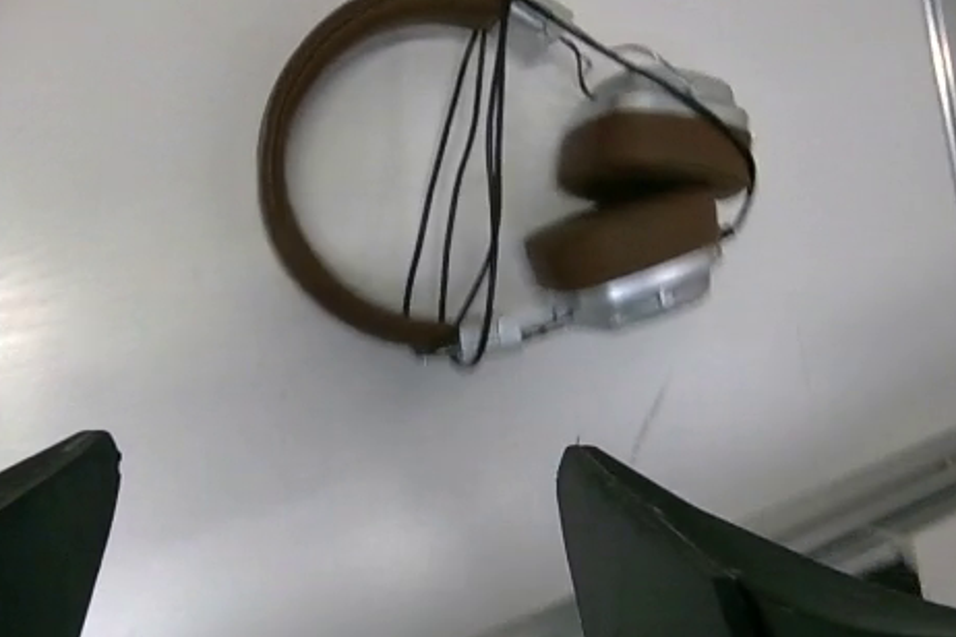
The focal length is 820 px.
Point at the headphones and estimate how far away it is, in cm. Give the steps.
Location: (659, 149)
Opposite edges: (279, 76), (709, 290)
Apparent span = sqrt((709 - 279)^2 + (290 - 76)^2) = 480 px
Real span: about 19.0 cm
Distance from the camera = focal length * real span / apparent span = 820 * 19.0 / 480 = 32.5 cm
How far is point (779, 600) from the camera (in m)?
0.074
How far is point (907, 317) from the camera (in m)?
0.447
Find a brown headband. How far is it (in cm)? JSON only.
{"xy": [445, 1], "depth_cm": 33.4}
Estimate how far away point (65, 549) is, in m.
0.129
